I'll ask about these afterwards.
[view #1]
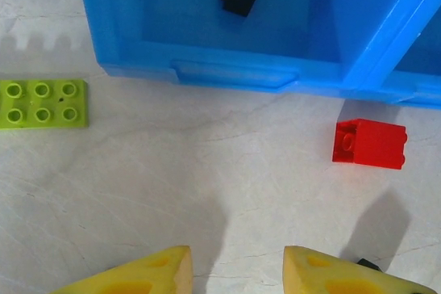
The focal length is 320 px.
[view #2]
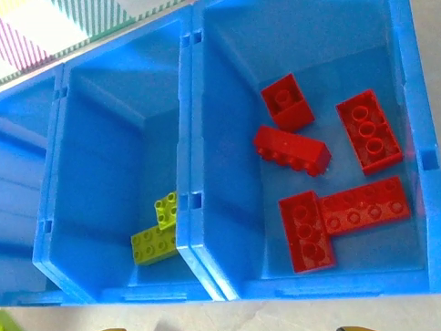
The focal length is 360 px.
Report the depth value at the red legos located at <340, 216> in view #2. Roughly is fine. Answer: The camera is 290 millimeters from the red legos located at <340, 216> in view #2.
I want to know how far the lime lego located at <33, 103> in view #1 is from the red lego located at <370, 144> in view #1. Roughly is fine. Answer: 226 millimeters
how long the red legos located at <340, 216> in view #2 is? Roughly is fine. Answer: I'd put the red legos located at <340, 216> in view #2 at 64 millimeters.
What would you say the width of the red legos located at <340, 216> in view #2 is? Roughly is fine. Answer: About 33 millimeters, judging by the image.
